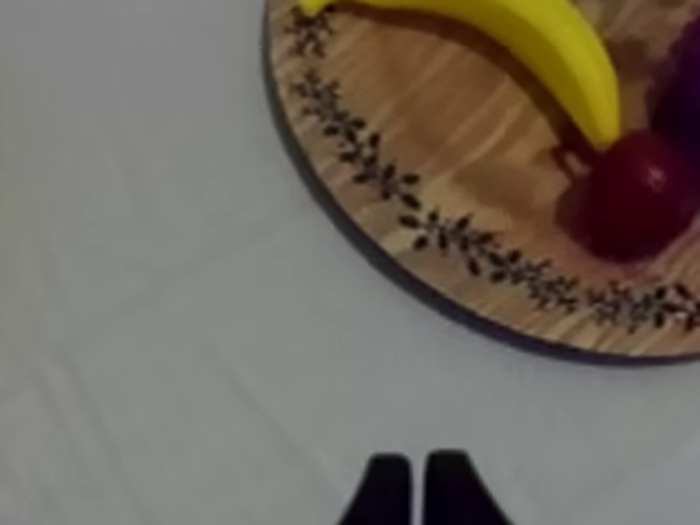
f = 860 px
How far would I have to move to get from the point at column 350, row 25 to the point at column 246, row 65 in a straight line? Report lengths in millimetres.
54
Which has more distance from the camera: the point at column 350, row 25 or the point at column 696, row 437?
point at column 350, row 25
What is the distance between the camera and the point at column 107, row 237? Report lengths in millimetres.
377
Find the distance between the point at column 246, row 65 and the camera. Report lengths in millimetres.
412
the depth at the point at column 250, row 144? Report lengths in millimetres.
395
